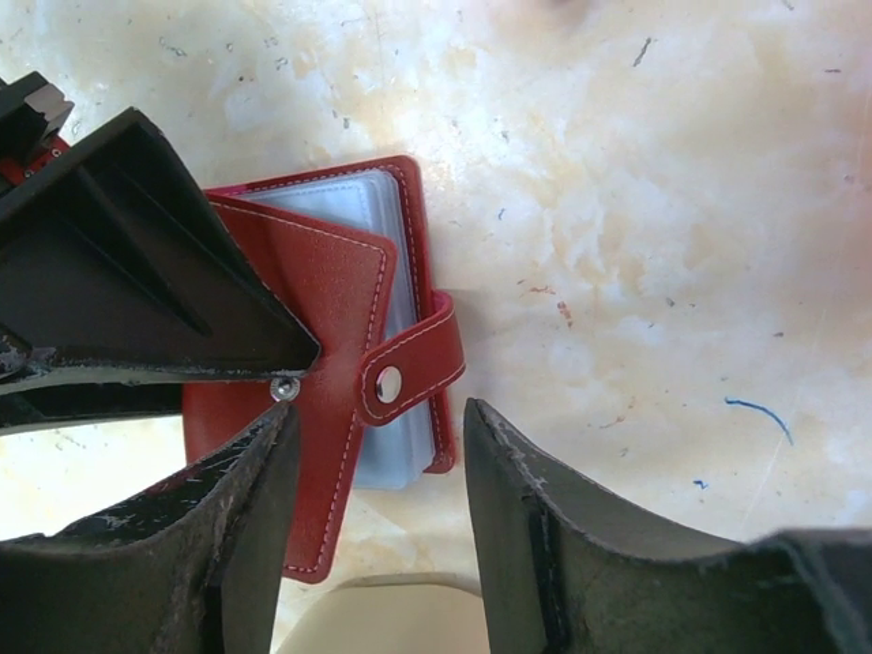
Q: How far do I shift left or right to line up with the strap at (414, 364)?
A: Roughly 0.9cm right.
